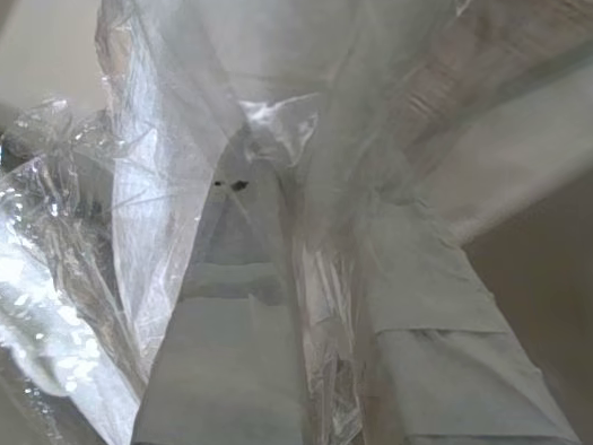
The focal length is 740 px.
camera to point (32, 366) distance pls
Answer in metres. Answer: Roughly 0.403 metres
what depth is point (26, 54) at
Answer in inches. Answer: Roughly 14.2 inches
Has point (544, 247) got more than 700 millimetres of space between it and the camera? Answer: No
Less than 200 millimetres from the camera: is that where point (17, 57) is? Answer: No
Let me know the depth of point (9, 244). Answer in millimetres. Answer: Roughly 382 millimetres
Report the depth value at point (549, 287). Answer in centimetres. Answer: Roughly 31.0 centimetres
